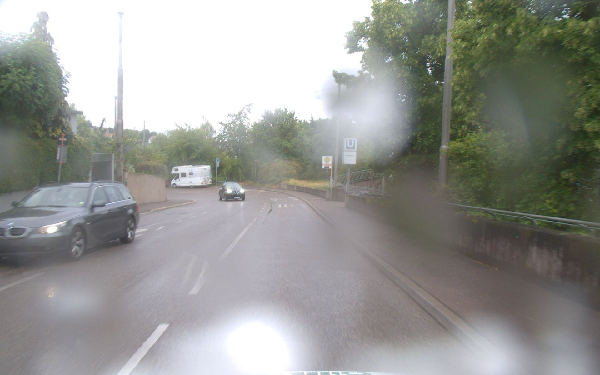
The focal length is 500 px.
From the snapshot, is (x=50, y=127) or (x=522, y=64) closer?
(x=522, y=64)

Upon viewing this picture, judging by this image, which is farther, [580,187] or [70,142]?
[70,142]

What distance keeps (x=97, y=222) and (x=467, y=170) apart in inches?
425

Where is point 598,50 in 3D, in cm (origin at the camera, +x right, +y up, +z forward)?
(484, 210, 831)

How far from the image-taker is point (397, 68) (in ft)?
55.9

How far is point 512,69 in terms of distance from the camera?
9.42m

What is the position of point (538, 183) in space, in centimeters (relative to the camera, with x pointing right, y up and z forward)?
(456, 2, 985)

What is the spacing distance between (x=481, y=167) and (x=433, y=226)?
108 inches

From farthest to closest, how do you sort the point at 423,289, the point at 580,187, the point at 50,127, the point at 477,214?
the point at 50,127
the point at 477,214
the point at 580,187
the point at 423,289

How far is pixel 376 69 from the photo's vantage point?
59.6 ft

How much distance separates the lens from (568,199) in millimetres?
9550

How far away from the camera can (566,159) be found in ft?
32.7

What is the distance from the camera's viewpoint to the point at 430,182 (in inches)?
732

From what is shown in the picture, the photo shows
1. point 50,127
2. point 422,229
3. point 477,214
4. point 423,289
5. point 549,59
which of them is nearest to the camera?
point 423,289

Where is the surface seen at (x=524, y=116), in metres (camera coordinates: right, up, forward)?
(4.12, 1.22, 9.47)

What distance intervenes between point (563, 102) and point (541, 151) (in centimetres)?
165

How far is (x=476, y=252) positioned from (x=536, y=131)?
8.13ft

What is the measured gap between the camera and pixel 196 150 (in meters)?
75.1

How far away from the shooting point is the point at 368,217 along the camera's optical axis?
820 inches

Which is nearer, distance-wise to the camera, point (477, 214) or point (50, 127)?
point (477, 214)

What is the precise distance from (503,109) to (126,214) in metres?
8.99

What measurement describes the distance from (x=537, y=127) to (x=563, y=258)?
3.28m

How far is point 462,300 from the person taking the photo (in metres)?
6.33
